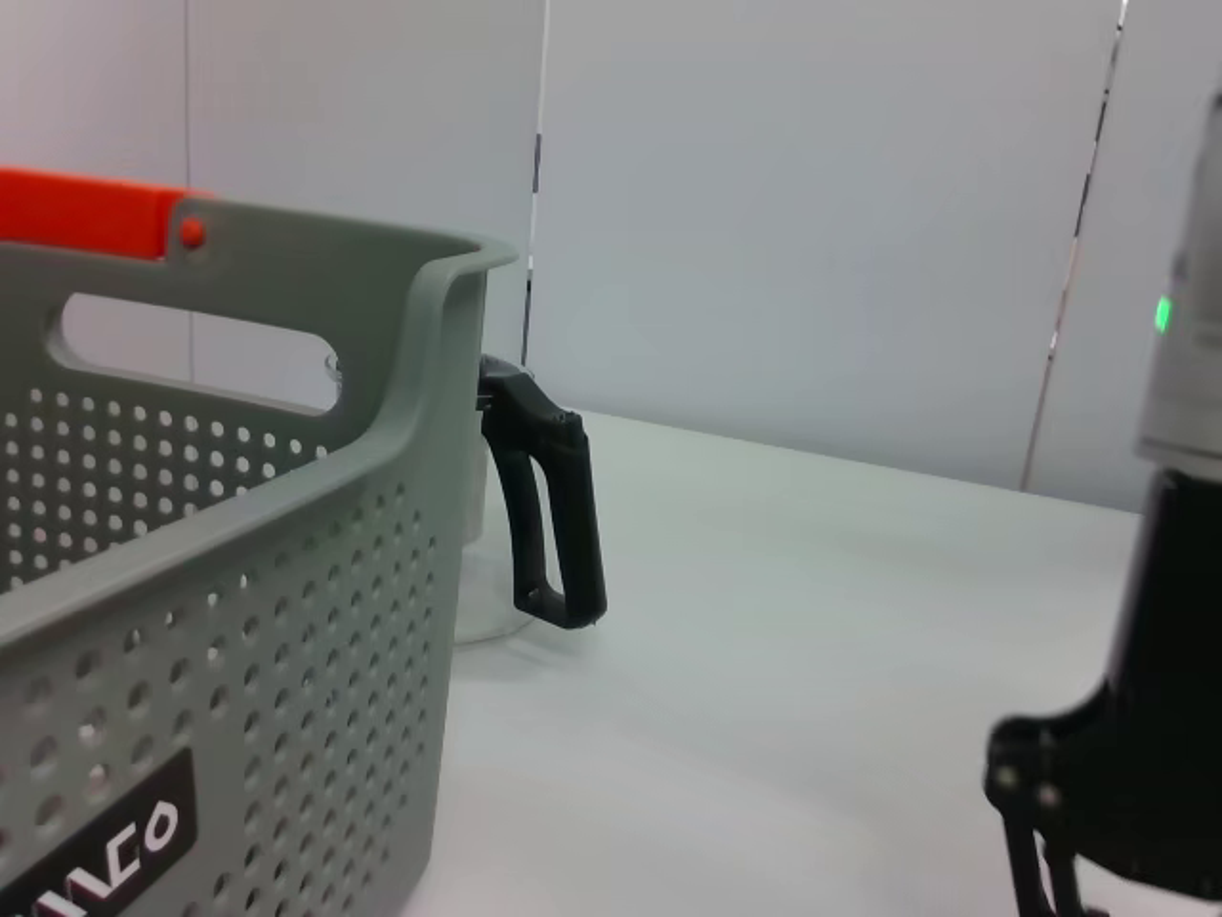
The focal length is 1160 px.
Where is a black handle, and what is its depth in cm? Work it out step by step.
Location: (527, 428)
Endpoints: (523, 370), (571, 627)
Apparent span = √((571 - 523)² + (627 - 370)²) = 261 px
Real span ≈ 11.2 cm
Distance from the camera = focal length · real span / apparent span = 1160 · 11.2 / 261 = 49.8 cm
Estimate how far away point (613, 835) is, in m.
0.39
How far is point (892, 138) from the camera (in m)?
0.81
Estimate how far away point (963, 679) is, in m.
0.54
